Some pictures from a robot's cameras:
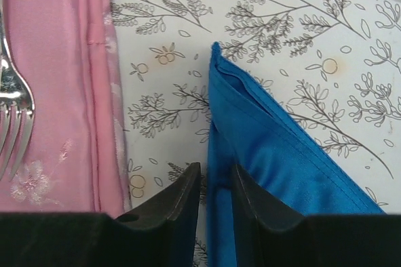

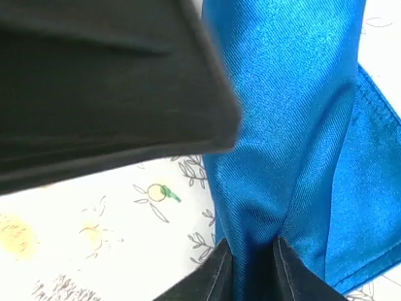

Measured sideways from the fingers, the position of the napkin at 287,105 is 11 millimetres to the right.
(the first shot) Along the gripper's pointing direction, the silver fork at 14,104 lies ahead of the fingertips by 22 millimetres.
